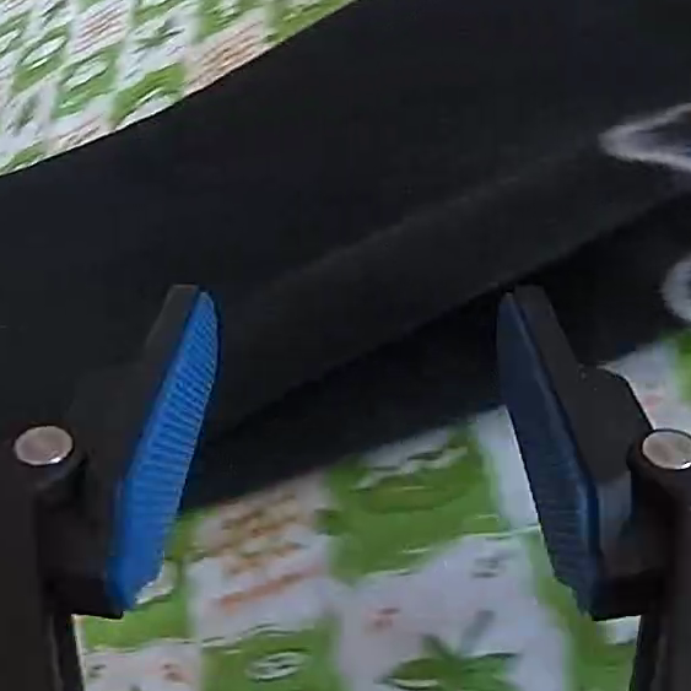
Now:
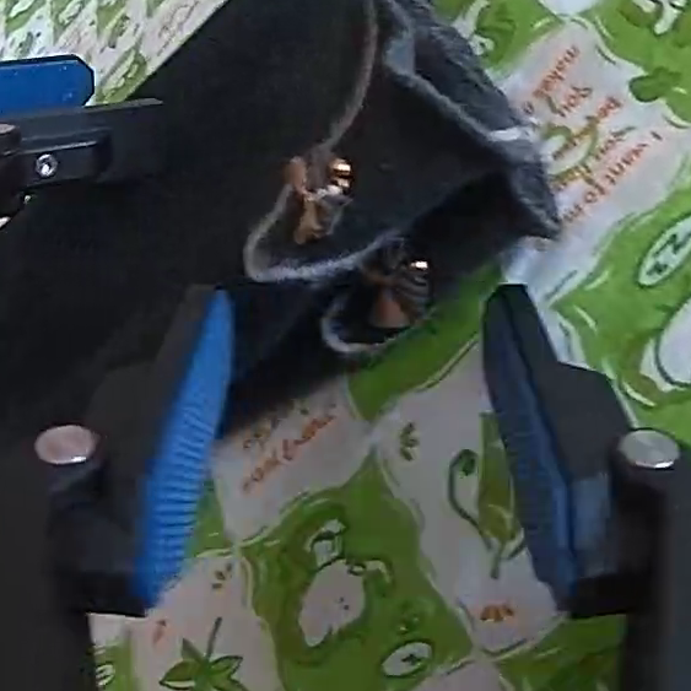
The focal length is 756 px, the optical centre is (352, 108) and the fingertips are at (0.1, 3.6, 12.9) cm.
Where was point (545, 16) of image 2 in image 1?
out of view
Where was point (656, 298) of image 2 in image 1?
out of view
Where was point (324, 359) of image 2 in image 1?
[651, 321]
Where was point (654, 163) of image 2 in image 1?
out of view
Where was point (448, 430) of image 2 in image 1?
out of view
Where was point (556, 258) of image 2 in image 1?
out of view
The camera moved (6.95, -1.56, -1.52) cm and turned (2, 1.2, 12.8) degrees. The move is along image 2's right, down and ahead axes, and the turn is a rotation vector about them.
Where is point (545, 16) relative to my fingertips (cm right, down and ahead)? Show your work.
Match in image 1: out of view, so can't triangulate
Estimated depth ≈ 15.9 cm
Right of the camera ≈ 4.2 cm
Down from the camera ≈ -2.0 cm
From the fingertips = (right, down, depth) - fingertips = (4.2, -2.0, 15.9) - (0.1, 3.6, 12.9) = (4.1, -5.6, 3.0) cm
If I closed now, would that point be between the fingertips? no
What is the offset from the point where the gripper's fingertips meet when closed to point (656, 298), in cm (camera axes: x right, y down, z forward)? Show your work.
Match in image 1: out of view, so can't triangulate
Estimated depth ≈ 11.3 cm
Right of the camera ≈ 4.9 cm
Down from the camera ≈ 3.1 cm
From the fingertips = (right, down, depth) - fingertips = (4.9, 3.1, 11.3) - (0.1, 3.6, 12.9) = (4.8, -0.5, -1.6) cm
If I closed now, would that point be between the fingertips? maybe
